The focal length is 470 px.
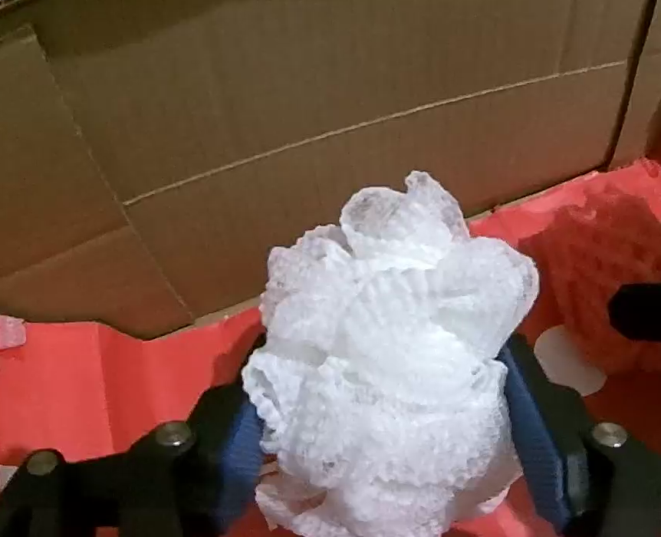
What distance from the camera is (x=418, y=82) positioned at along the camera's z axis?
141mm

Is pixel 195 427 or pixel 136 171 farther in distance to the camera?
pixel 136 171

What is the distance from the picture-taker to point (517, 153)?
0.604ft

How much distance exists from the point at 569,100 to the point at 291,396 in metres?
0.16

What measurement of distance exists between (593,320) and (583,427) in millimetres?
85

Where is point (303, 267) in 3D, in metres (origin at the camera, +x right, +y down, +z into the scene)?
(-0.006, 0.000, 0.109)

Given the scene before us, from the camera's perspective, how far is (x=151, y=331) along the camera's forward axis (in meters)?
0.18

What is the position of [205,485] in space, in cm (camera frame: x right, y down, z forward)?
(-2.3, 3.9, 7.6)

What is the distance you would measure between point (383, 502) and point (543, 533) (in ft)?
0.26

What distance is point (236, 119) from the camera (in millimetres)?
129

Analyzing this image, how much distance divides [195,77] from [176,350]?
109 mm

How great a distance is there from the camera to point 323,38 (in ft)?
0.39

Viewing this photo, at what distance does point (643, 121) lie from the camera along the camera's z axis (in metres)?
0.20

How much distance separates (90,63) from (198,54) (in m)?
0.03

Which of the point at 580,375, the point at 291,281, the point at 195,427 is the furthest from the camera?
the point at 580,375

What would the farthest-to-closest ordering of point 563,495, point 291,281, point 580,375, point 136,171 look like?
point 580,375
point 136,171
point 291,281
point 563,495

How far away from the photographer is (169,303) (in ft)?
0.57

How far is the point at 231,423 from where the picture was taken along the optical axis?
8.8 centimetres

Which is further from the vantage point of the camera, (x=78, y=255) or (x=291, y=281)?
(x=78, y=255)

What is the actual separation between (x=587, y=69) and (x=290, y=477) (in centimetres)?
18.1

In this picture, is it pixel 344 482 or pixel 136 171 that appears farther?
pixel 136 171

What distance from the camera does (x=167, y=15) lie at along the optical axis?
0.324ft

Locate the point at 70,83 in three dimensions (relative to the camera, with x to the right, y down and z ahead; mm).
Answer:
(-68, -45, 101)
